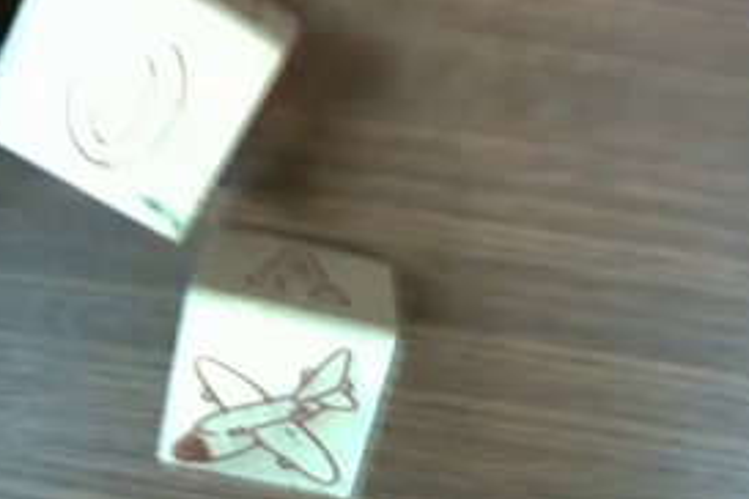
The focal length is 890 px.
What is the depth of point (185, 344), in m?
0.123
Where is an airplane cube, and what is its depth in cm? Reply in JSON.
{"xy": [286, 349], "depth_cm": 12.3}
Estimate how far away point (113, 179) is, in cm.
11.3
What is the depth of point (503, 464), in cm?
16.4
